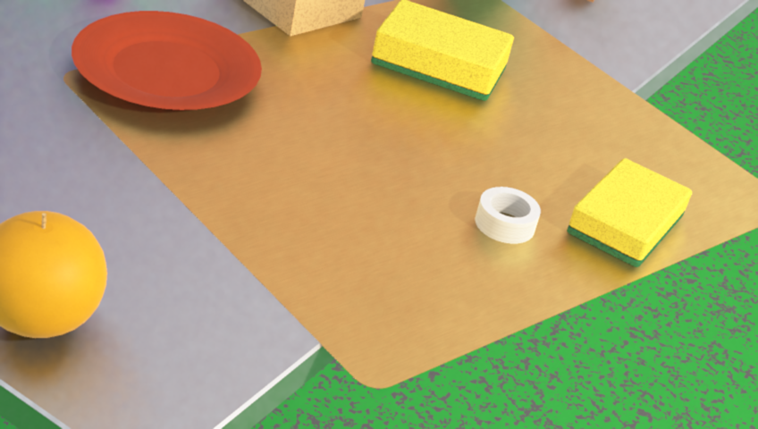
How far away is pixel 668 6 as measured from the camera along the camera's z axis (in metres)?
1.445

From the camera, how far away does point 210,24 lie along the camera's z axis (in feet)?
3.964

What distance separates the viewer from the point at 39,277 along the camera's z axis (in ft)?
2.718

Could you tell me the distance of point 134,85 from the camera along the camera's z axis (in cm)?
112.5

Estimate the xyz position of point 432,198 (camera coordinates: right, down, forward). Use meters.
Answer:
(0.042, -0.012, 1.081)

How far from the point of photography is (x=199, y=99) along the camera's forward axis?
1.113 meters

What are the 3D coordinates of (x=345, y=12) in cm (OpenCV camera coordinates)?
(-3.1, -18.8, 127.8)

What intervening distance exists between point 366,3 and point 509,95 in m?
0.185

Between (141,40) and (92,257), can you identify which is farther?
(141,40)

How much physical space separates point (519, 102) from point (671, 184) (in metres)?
0.177

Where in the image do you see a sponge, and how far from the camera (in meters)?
(629, 212), 1.068 meters

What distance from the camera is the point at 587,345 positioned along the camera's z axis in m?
2.477

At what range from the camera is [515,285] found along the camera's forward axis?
101.1cm

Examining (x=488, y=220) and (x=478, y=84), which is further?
(x=478, y=84)

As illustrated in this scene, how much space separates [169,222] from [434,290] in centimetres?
19.8

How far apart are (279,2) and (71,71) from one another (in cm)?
21.1

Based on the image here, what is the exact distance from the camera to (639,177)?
111.2 cm

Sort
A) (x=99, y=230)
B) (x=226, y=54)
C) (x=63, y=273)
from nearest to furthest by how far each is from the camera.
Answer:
(x=63, y=273), (x=99, y=230), (x=226, y=54)
